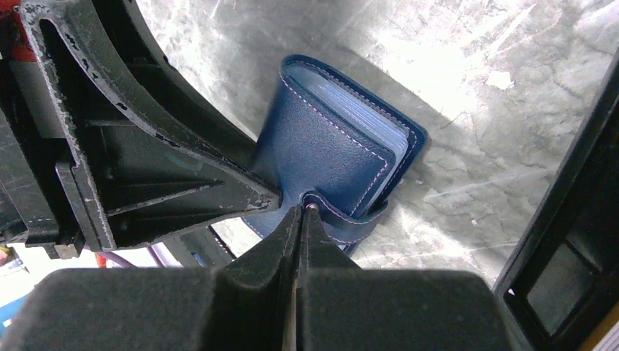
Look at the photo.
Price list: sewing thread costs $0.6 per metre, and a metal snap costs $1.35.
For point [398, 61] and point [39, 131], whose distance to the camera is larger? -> point [398, 61]
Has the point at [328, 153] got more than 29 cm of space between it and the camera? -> no
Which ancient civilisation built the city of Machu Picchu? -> The Inca
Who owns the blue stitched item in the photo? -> The photo can't tell us who owns the blue stitched item.
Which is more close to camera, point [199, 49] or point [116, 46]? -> point [116, 46]
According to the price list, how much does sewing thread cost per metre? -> Sewing thread costs $0.6 per metre.
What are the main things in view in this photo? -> In view are a dark blue stitched wallet-like item, black gripper fingers, a mottled grey surface and a black-edged object on the right.
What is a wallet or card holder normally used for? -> It is normally used for carrying cards and money.
